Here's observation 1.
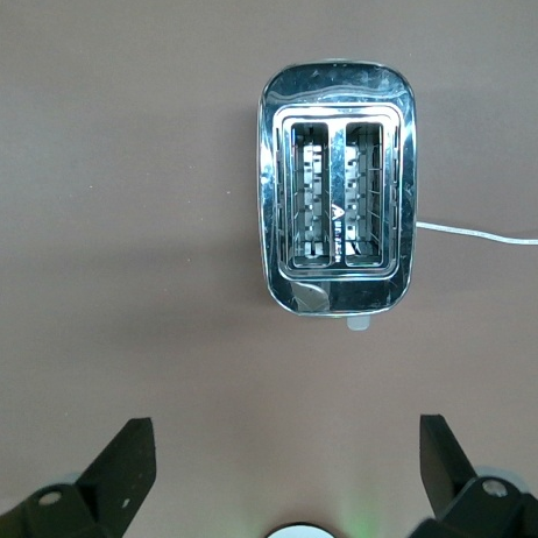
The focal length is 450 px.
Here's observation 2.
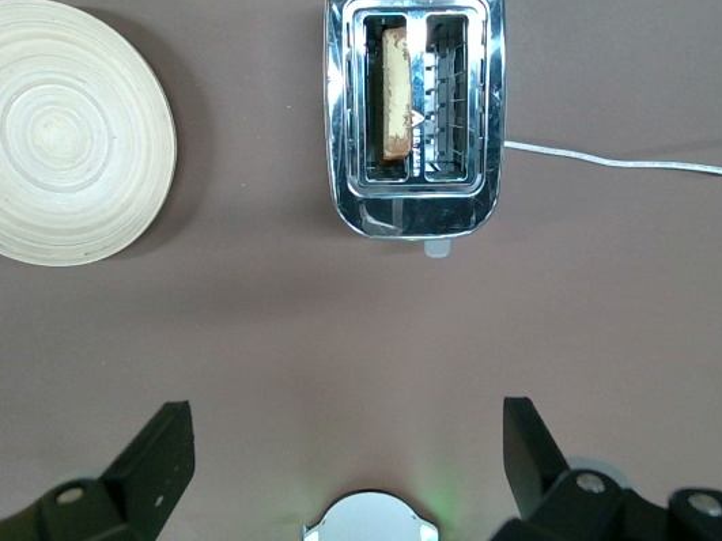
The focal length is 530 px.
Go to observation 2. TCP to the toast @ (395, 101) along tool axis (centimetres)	29
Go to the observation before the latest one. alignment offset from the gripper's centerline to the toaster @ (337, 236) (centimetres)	3 to the right, then 5 up
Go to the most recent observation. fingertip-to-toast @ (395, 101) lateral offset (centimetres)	2 to the right
